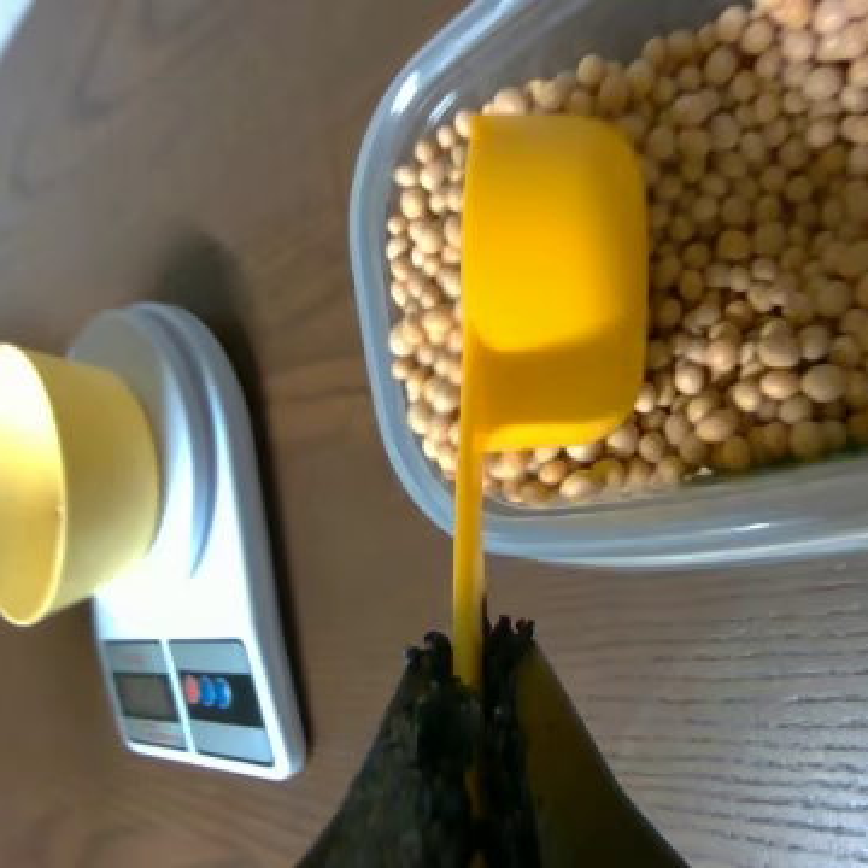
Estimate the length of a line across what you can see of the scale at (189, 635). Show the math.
Real span ≈ 21.3 cm
Opposite edges: (134, 308), (213, 766)
Span in pixels = sqrt((213 - 134)^2 + (766 - 308)^2) = 465 px
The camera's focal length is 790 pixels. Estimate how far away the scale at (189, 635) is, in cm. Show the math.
Distance from the camera = focal length * real span / span in pixels = 790 * 21.3 / 465 = 36.2 cm
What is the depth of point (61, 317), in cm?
49.5
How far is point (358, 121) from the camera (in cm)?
29.9
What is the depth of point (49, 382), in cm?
30.4
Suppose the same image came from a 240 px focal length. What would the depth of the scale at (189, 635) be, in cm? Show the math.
Distance from the camera = focal length * real span / span in pixels = 240 * 21.3 / 465 = 11.0 cm
